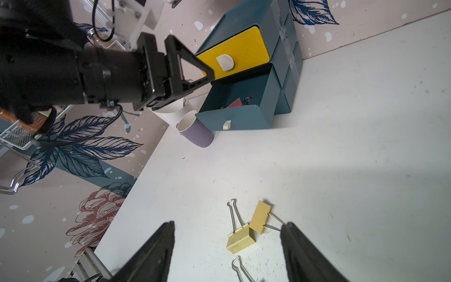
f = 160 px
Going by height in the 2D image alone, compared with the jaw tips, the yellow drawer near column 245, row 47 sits higher.
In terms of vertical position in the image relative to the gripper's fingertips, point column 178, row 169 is further up.
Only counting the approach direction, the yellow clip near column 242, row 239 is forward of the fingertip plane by 119 mm.
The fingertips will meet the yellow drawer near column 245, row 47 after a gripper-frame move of 35 mm to the right, 100 mm up and 303 mm forward.
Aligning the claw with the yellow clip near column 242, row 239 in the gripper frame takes 27 mm to the right and 191 mm down.
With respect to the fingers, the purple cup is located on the left.
